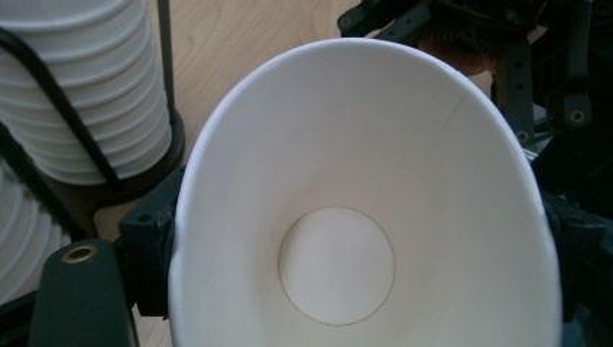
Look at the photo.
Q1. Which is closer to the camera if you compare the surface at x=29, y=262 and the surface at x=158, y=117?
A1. The surface at x=29, y=262, I think.

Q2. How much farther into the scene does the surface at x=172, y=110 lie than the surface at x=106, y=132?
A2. That's about 6.1 centimeters.

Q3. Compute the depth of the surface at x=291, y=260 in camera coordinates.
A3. Around 14.3 centimeters.

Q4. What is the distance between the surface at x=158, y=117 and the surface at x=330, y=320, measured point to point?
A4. Just about 16.0 centimeters.

